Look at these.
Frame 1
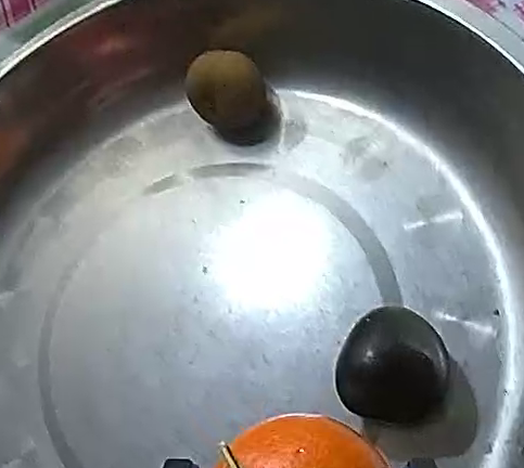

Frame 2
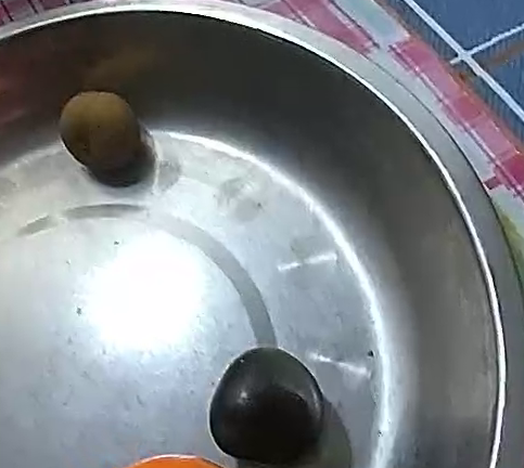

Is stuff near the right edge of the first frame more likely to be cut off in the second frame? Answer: no
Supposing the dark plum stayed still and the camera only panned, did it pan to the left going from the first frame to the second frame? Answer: no
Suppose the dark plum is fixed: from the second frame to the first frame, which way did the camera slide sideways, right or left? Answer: left
